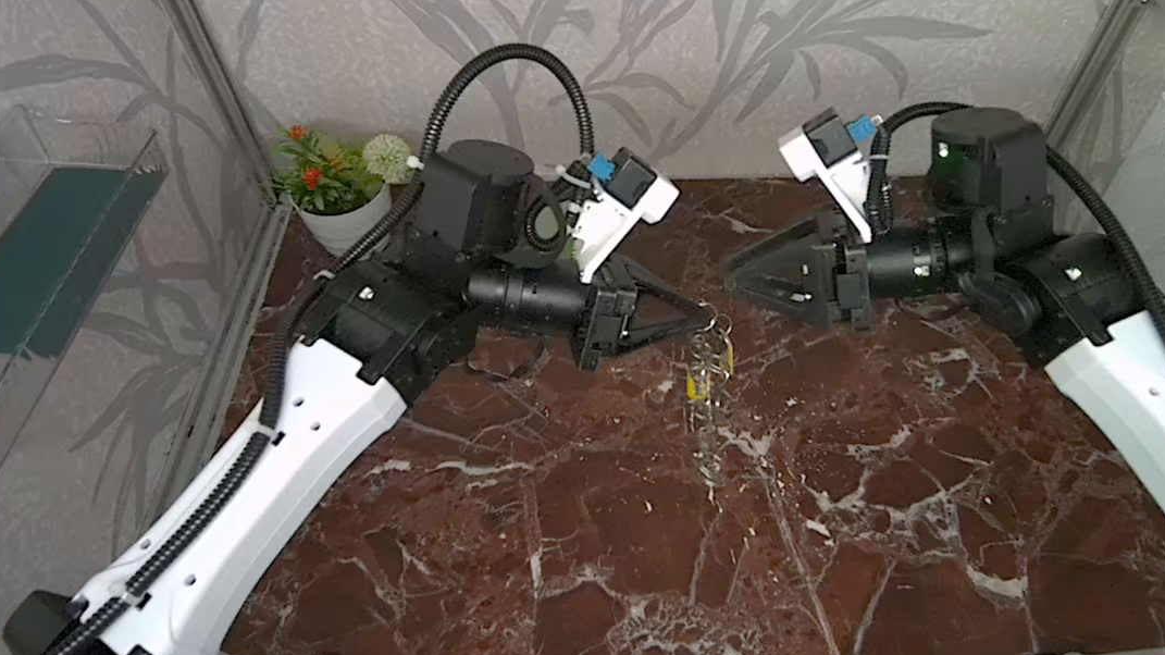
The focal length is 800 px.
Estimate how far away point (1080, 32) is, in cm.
107.7
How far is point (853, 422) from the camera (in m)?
0.976
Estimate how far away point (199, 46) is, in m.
1.040
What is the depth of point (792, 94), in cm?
116.1
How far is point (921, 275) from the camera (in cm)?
56.1
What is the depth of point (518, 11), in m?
1.051
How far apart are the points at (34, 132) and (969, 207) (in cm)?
84.0
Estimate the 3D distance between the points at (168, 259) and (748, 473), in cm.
76.9
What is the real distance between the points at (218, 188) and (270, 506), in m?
0.844
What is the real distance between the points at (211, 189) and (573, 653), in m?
0.789
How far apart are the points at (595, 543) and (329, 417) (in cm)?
51.2
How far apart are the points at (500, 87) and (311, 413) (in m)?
0.770
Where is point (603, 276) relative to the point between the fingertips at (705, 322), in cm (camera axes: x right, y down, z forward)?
-7.6, -3.6, -5.7
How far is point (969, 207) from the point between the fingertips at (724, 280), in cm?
17.7
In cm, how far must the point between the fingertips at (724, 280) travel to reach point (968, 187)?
18.1
